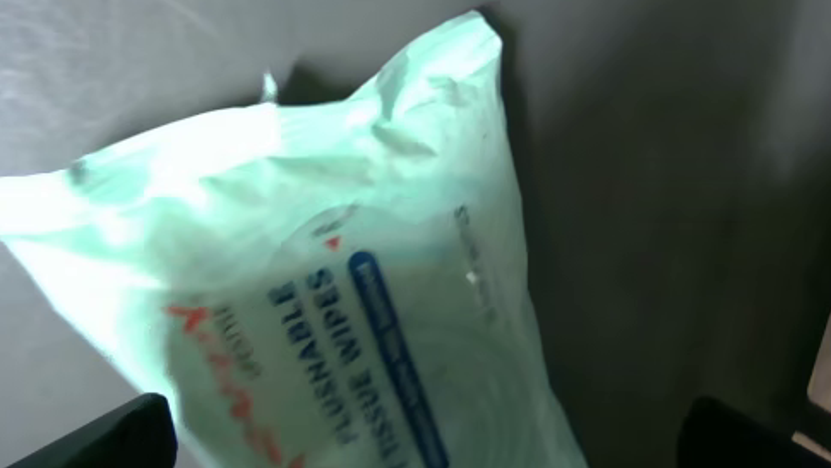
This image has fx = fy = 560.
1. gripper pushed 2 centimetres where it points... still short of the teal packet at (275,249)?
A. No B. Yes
A. No
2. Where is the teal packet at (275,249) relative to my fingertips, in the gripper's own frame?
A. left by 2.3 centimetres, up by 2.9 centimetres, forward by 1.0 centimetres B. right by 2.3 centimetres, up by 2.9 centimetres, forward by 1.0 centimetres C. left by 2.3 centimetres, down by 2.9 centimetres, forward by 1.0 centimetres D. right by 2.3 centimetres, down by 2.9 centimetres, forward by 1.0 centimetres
A. left by 2.3 centimetres, up by 2.9 centimetres, forward by 1.0 centimetres
